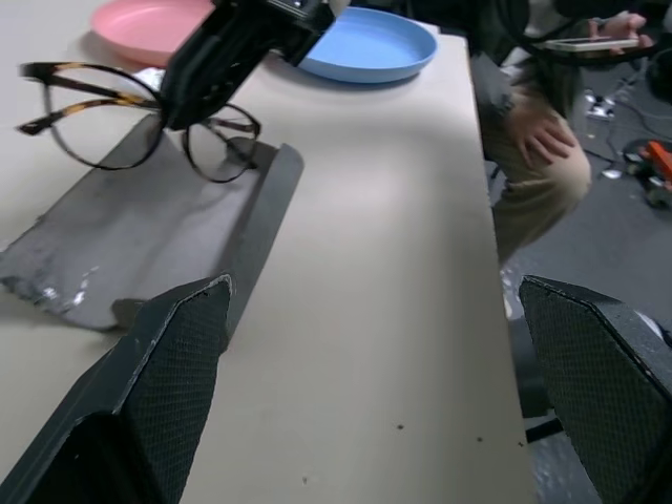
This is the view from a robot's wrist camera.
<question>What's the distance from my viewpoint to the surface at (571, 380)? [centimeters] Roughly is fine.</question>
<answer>8 centimeters</answer>
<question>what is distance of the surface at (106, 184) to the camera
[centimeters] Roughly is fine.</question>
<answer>24 centimeters</answer>
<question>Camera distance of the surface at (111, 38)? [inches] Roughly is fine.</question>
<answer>17 inches</answer>
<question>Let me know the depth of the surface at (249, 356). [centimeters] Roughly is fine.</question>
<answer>21 centimeters</answer>
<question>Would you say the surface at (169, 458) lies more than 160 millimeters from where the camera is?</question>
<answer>nope</answer>
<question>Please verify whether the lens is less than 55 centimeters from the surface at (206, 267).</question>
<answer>yep</answer>
